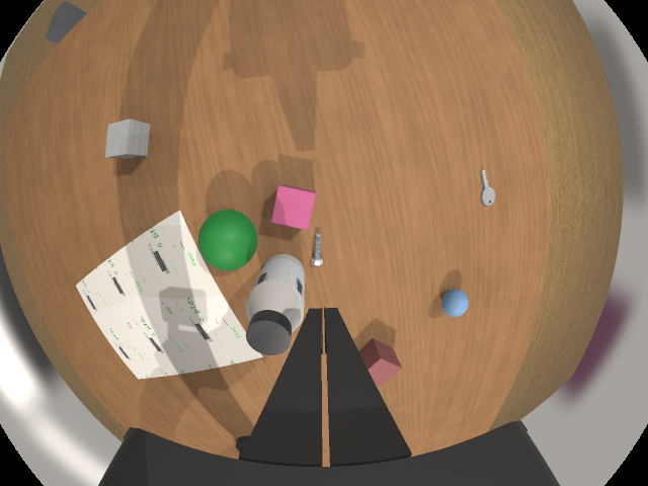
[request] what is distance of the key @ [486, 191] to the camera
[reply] 9.0 inches
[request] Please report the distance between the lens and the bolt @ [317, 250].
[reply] 9.1 inches
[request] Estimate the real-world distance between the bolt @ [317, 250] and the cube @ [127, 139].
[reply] 9.3 inches
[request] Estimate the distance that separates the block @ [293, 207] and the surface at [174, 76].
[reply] 8.4 inches
